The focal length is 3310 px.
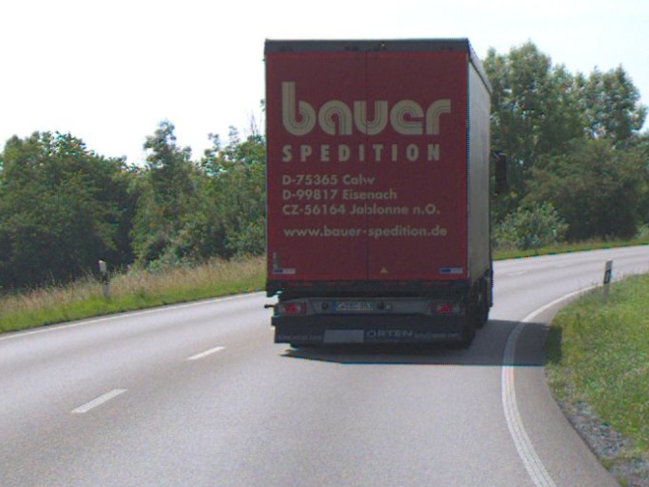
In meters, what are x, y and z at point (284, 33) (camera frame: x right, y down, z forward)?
(-0.49, -2.55, 40.49)

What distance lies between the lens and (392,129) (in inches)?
1595

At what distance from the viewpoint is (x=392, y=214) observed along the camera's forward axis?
40538 millimetres

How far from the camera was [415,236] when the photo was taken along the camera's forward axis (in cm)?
4052

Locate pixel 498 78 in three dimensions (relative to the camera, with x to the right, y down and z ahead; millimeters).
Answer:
(2100, -1970, 40034)

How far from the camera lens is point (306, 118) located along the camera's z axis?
4059 centimetres

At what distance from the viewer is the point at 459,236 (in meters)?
40.5

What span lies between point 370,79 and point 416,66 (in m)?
0.59

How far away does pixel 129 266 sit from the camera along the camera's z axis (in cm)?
6510

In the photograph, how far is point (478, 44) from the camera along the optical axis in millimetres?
40537

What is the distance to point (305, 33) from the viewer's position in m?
40.6

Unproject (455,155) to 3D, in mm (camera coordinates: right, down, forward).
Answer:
(1593, -1070, 40462)

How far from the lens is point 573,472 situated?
21.3m
